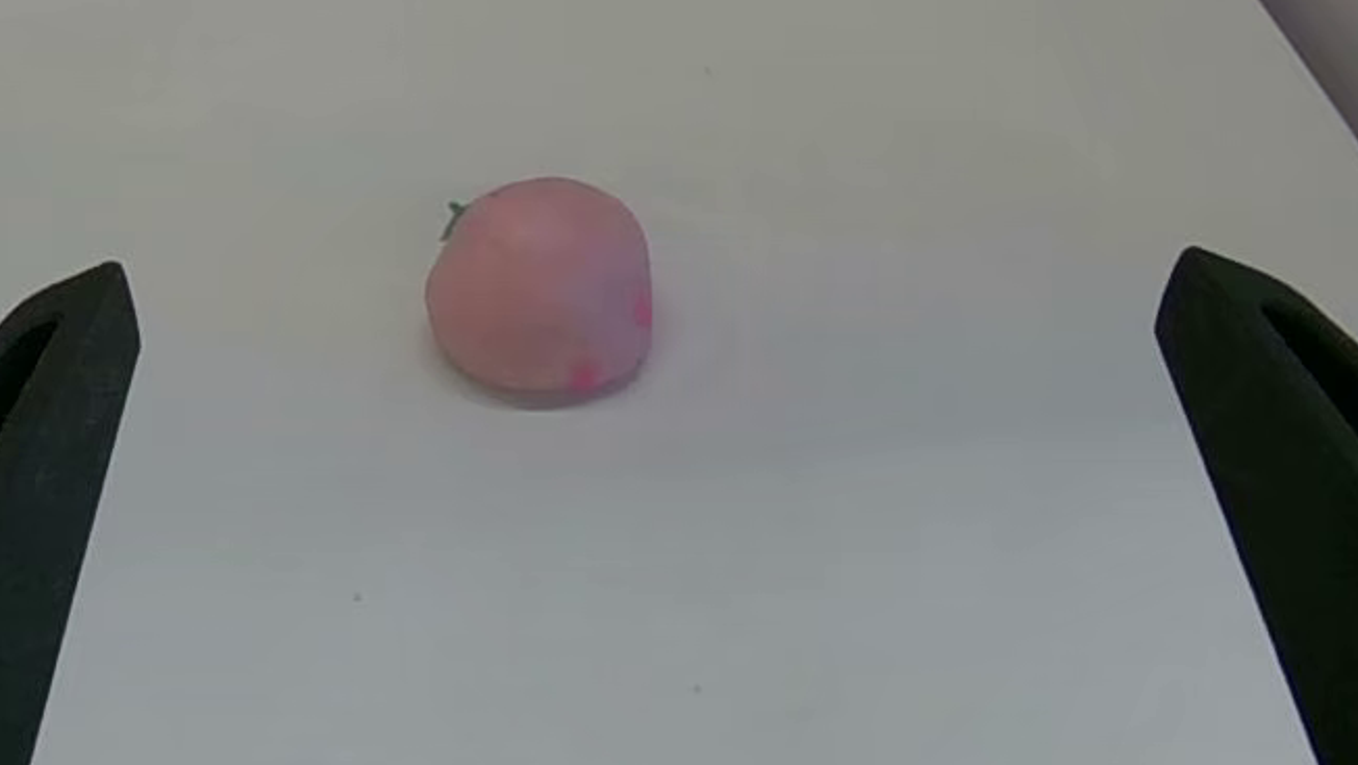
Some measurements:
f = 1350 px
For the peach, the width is 6.1 centimeters.
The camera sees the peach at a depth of 34.0 centimeters.
